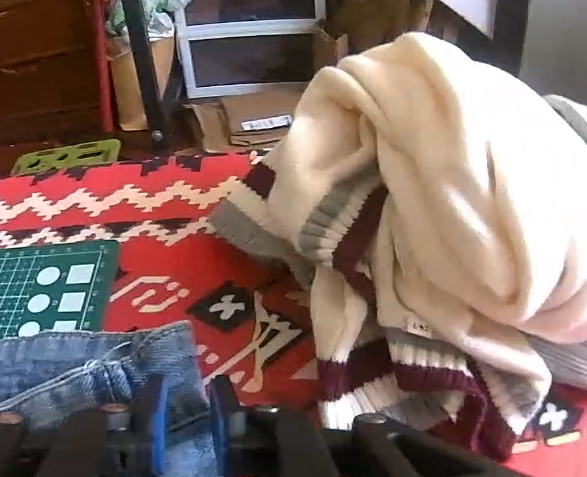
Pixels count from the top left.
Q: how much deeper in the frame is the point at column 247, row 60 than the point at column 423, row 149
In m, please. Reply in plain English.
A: The offset in depth of the point at column 247, row 60 relative to the point at column 423, row 149 is 1.276 metres.
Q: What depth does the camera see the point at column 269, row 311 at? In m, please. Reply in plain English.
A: From where the picture was taken, the point at column 269, row 311 is about 0.217 metres away.
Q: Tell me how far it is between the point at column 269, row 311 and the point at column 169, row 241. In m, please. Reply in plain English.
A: As the crow flies, the point at column 269, row 311 to the point at column 169, row 241 is 0.074 metres.
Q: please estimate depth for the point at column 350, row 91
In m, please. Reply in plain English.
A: Measured from the camera, the point at column 350, row 91 is 0.196 metres away.
